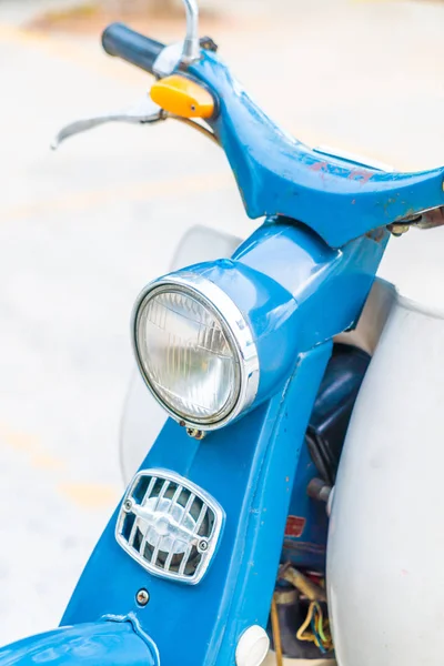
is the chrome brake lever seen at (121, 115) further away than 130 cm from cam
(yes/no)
yes
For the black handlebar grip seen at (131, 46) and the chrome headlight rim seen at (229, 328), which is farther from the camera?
black handlebar grip
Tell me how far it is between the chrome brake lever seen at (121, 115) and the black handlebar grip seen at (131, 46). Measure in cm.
8.6
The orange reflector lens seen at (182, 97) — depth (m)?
1.547
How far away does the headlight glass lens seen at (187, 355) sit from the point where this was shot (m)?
1.381
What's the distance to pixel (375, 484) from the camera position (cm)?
145.9
